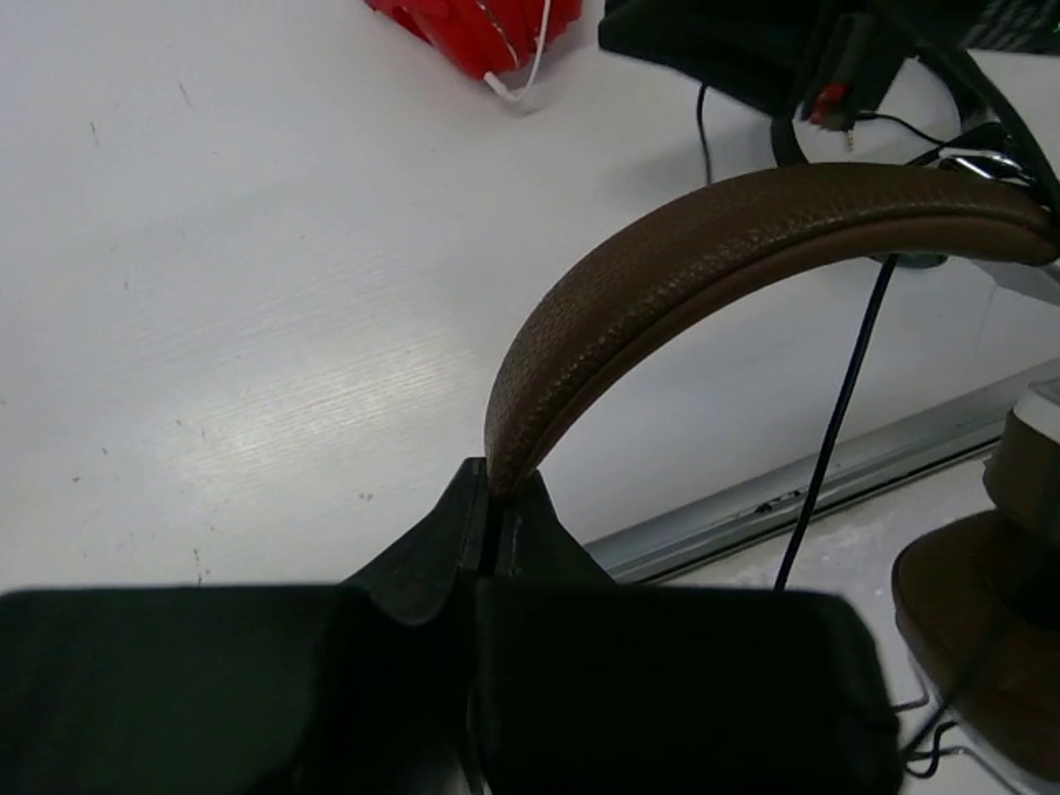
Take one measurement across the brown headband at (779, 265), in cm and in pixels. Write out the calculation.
Physical size ≈ 8.9 cm
Opposite edges: (492, 389), (980, 179)
Size in the image = √((980 − 492)² + (389 − 179)²) = 531 px
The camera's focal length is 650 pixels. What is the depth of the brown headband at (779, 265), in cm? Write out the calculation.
Distance from the camera = focal length × physical size ÷ size in the image = 650 × 8.9 ÷ 531 = 10.9 cm
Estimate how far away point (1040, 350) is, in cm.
47.1
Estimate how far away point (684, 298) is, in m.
0.10
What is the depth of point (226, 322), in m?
0.43
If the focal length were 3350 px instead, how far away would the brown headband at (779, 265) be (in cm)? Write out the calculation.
Distance from the camera = focal length × physical size ÷ size in the image = 3350 × 8.9 ÷ 531 = 56.1 cm
